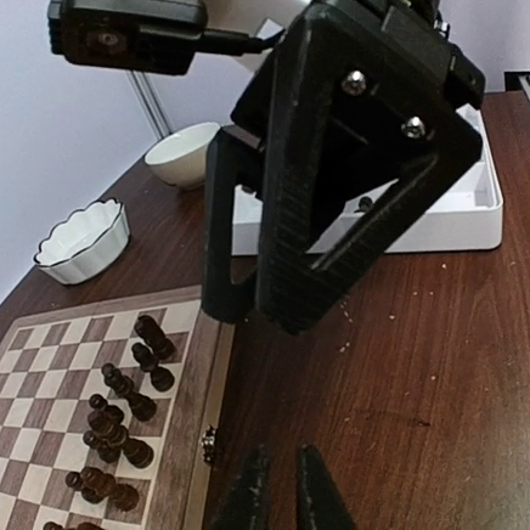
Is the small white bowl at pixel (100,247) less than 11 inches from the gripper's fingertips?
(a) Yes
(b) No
b
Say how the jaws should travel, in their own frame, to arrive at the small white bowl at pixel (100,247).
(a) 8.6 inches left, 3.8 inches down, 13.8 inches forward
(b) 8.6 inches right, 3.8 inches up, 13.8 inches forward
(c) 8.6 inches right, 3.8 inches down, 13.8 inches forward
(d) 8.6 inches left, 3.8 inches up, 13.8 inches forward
a
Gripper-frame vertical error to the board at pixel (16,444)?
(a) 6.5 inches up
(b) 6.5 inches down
b
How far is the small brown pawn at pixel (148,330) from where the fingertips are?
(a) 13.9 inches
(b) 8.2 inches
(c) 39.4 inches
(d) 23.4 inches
b
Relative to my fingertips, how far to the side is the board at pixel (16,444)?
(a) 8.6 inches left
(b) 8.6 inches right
a
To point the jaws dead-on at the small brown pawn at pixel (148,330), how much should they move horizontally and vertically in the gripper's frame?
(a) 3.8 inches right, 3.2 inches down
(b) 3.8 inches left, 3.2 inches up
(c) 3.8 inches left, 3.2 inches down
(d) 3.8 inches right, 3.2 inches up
c
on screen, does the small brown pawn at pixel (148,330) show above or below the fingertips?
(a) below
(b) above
b
